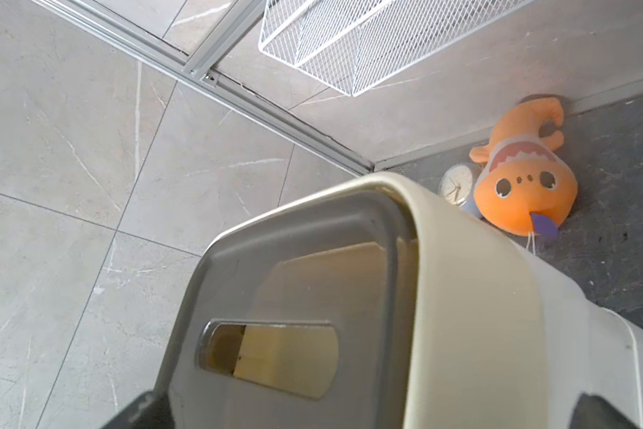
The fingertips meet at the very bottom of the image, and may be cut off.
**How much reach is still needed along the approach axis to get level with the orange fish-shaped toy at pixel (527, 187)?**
38.4 centimeters ahead.

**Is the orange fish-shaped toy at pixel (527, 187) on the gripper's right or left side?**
Right, judging by the image.

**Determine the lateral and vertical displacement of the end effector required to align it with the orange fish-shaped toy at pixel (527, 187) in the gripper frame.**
Go 18.0 centimeters right and 14.7 centimeters down.

